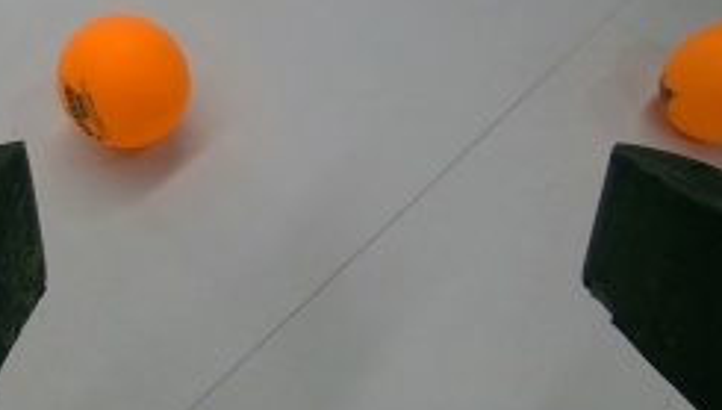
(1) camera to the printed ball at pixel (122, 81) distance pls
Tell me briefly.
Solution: The printed ball at pixel (122, 81) has a depth from the camera of 6.8 in.
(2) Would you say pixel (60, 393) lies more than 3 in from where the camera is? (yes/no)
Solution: yes
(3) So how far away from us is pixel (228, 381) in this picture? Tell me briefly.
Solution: Seen from the camera, pixel (228, 381) lies at a depth of 6.5 in.
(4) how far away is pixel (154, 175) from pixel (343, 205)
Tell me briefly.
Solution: Going straight from pixel (343, 205) to pixel (154, 175) covers 2.4 in.
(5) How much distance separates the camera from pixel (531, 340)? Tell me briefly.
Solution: In this image, the depth of pixel (531, 340) is roughly 7.5 in.
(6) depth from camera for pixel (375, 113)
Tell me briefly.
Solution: The camera sees pixel (375, 113) at a depth of 8.9 in.
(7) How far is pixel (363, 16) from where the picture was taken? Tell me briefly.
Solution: Relative to the camera, pixel (363, 16) sits at a depth of 9.9 in.
